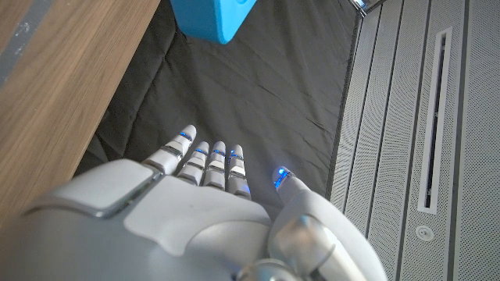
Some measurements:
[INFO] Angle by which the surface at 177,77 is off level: 88°
